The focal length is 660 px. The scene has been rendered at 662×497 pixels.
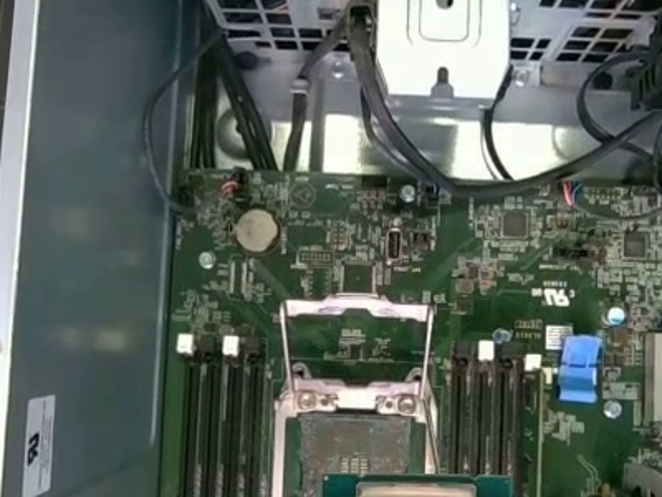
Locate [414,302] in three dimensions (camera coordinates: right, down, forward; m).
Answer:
(0.040, 0.026, 0.309)

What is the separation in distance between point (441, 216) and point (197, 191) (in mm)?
117

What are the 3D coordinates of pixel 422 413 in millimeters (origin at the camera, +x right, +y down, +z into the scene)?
(43, 77, 299)

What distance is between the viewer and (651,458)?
29.1cm

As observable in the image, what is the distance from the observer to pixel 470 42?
0.788ft

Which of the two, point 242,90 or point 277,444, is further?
point 242,90

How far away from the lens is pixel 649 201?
0.31 meters

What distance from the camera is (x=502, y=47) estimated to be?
239 mm

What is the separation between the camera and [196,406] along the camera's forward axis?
1.003ft

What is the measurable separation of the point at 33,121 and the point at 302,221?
0.15 m

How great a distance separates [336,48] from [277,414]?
0.18 meters

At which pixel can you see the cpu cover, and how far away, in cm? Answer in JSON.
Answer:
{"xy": [356, 303], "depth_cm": 31.0}

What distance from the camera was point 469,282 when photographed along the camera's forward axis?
12.03 inches

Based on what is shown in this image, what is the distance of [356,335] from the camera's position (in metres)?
0.31

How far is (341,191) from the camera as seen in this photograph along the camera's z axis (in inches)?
12.55

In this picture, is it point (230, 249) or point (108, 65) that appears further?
point (230, 249)

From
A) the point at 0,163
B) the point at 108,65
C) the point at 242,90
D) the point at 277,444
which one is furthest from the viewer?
the point at 242,90
